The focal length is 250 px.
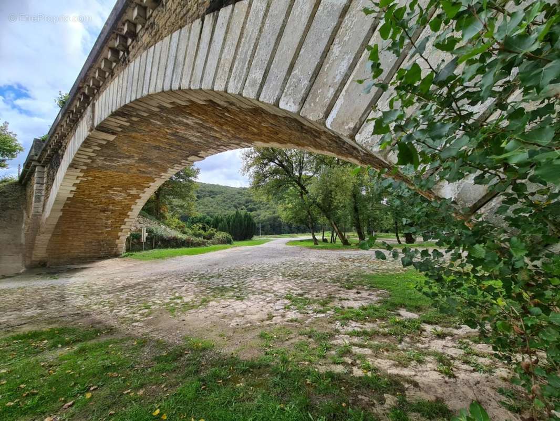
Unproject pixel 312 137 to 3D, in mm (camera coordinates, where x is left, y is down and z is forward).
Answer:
(-485, -1082, 3689)

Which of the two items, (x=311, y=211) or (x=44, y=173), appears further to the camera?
(x=311, y=211)

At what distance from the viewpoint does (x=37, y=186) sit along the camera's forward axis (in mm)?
10461

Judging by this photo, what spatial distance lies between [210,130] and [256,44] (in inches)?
141

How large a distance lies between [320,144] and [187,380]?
11.3ft

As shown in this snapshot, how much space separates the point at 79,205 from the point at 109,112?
6.44 meters

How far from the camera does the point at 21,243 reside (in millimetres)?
11289

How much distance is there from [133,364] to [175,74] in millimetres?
3555

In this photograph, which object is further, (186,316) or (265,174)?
(265,174)

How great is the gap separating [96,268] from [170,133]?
7.48 meters

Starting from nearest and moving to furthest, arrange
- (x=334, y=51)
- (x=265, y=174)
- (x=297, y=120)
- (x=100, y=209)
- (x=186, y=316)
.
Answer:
(x=334, y=51), (x=297, y=120), (x=186, y=316), (x=100, y=209), (x=265, y=174)

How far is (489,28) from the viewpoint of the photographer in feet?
1.78

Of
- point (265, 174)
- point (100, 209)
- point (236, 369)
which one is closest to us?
point (236, 369)

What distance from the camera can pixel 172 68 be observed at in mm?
3457

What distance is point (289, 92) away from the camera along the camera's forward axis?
200 centimetres

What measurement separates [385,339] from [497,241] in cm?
259

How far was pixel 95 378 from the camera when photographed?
2.45 metres

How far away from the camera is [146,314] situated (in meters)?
4.34

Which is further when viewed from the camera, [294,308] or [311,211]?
[311,211]

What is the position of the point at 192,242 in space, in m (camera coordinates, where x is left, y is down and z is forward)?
(7.31, 2.64, 20.75)

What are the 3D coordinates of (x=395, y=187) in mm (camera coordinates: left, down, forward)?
(-548, -109, 1188)

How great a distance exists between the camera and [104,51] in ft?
17.2

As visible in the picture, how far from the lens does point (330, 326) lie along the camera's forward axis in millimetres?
3498
